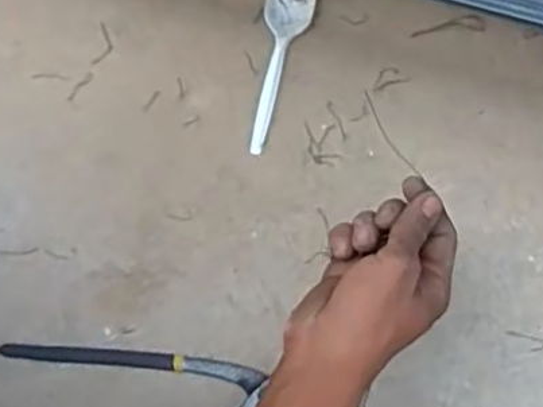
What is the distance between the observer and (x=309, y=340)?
1.492 ft

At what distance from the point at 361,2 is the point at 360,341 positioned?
0.327 meters

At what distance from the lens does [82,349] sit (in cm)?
60.0

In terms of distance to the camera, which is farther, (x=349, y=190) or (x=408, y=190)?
(x=349, y=190)

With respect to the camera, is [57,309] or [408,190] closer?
[408,190]

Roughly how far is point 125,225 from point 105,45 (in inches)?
6.04

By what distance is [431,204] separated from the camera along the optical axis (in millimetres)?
490

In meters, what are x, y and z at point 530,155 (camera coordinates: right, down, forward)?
(0.203, -0.037, 0.606)

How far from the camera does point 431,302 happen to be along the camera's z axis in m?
0.472

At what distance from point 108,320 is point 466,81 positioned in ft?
1.069

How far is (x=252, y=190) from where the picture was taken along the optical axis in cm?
62.0

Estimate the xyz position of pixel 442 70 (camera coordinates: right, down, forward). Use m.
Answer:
(0.139, -0.107, 0.629)

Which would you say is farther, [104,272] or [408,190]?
[104,272]

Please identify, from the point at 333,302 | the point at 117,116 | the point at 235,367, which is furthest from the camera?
the point at 117,116

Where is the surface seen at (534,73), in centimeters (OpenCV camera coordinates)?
(21.4, -10.5, 62.2)

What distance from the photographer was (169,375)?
0.589 metres

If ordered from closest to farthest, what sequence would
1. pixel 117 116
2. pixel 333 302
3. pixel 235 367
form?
1. pixel 333 302
2. pixel 235 367
3. pixel 117 116

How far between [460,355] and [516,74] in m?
0.226

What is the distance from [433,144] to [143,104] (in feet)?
0.762

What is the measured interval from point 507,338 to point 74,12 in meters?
0.431

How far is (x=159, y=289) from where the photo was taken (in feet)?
1.996

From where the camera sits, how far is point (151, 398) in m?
0.587

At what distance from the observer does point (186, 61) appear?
65.6cm
